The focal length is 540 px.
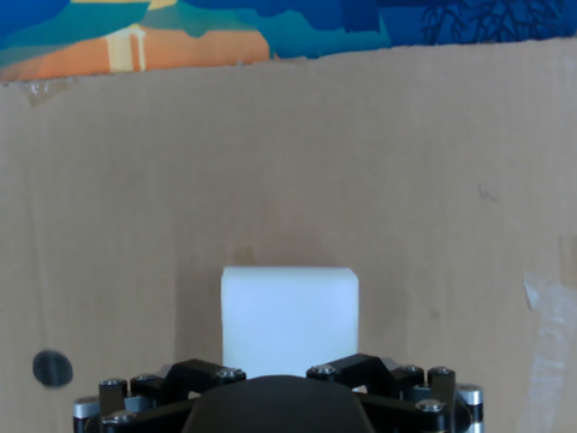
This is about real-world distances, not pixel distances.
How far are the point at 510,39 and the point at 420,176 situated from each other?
0.298 feet

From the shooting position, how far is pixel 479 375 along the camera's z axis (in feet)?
1.023

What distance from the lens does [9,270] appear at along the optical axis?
0.981ft

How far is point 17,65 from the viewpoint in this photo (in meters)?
0.298

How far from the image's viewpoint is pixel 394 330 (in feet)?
1.014

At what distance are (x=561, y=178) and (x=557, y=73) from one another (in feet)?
0.191

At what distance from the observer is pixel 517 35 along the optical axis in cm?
30.7

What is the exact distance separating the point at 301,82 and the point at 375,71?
4.2 centimetres

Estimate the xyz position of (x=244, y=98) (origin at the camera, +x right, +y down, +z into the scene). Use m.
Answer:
(-0.024, -0.066, 0.302)

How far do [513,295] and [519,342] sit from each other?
0.027 m

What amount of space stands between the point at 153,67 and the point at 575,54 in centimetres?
23.4

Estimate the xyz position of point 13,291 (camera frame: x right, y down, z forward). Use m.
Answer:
(-0.152, 0.042, 0.300)

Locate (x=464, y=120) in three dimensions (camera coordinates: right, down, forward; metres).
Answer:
(0.098, -0.053, 0.307)

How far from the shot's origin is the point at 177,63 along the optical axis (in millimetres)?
301

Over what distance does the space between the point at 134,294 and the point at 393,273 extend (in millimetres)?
147

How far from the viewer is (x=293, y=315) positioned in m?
0.252

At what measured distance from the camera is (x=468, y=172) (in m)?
0.308

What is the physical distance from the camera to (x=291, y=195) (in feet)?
1.000
